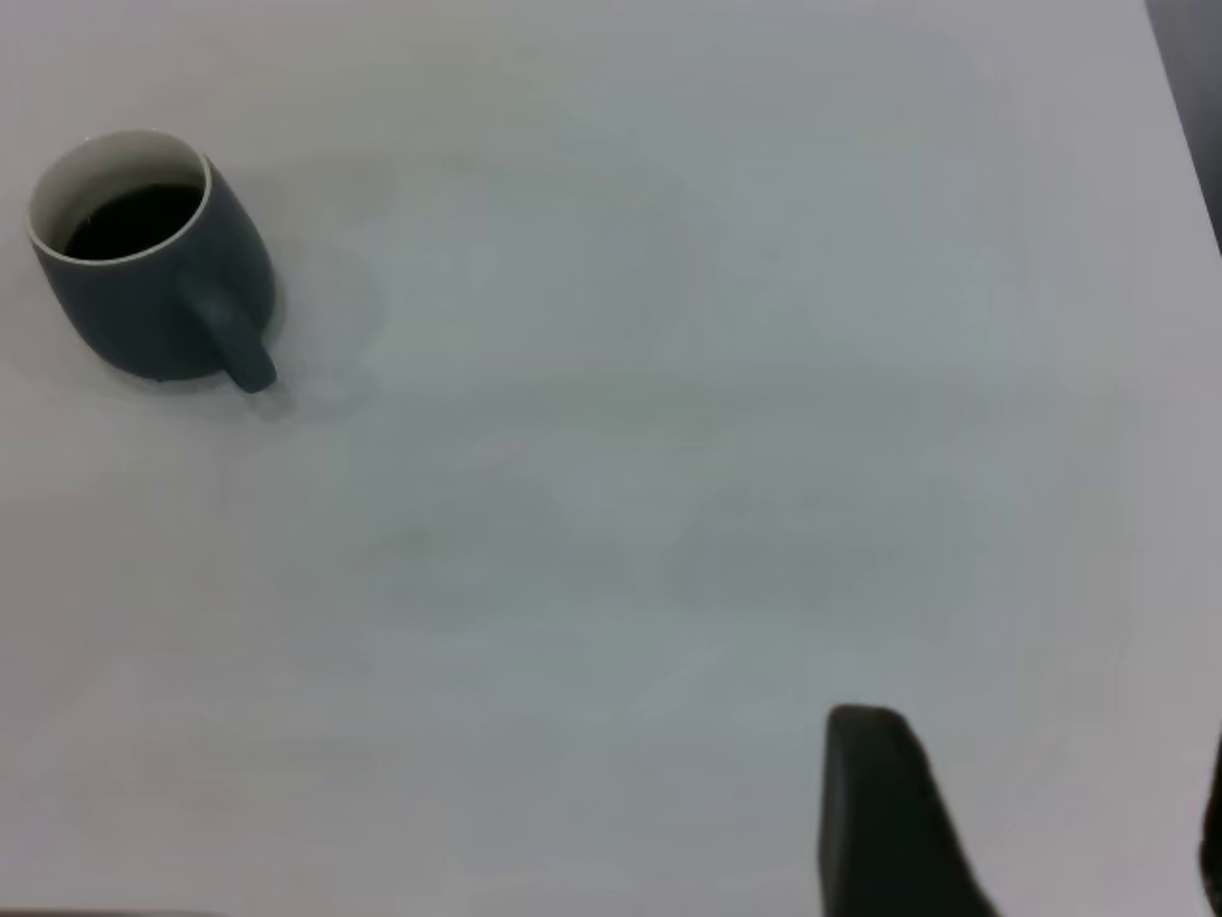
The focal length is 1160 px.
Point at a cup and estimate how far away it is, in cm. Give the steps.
Position in the image: (155, 258)
Opposite edges: (88, 140), (215, 369)
Apparent size = √((215 − 88)² + (369 − 140)²) = 262 px
Physical size ≈ 11.6 cm
Distance from the camera = focal length × physical size ÷ apparent size = 1160 × 11.6 ÷ 262 = 51.4 cm
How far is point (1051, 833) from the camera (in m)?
0.455
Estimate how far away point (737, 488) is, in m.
0.529
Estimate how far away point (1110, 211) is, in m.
0.608
